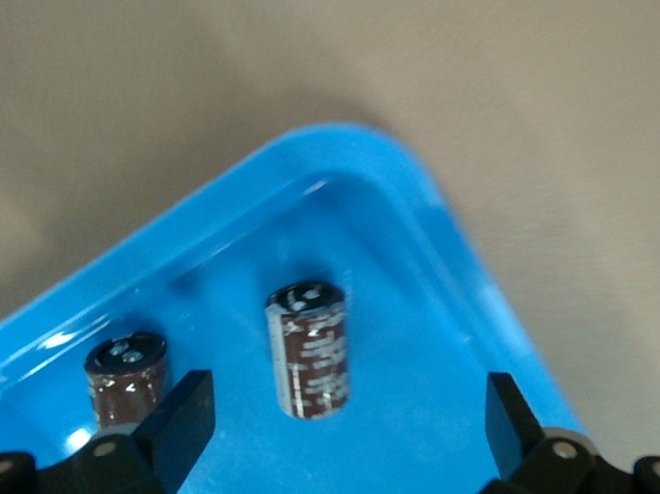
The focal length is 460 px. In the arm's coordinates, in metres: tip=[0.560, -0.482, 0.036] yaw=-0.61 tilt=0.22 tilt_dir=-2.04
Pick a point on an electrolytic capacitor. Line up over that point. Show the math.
Electrolytic capacitor: pixel (309, 349)
Where the gripper would land: (351, 356)
Gap right in the picture ~ -0.015 m
Gap up in the picture ~ 0.013 m
Picture right, in the arm's axes = (cos(yaw), sin(yaw)) = (cos(-0.61), sin(-0.61)) = (0.820, -0.573)
Picture up, in the arm's axes = (-sin(yaw), cos(yaw)) = (0.573, 0.820)
Move = gap right * picture right + gap up * picture up = -0.015 * (0.820, -0.573) + 0.013 * (0.573, 0.820) = (-0.005, 0.019) m
New position = tip + move = (0.560, -0.482) + (-0.005, 0.019) = (0.555, -0.463) m
Distance to move = sqrt((-0.005)**2 + 0.019**2) = 0.01965 m
Already lined up (within 0.02 m)? 0.01965 < 0.02, so yes
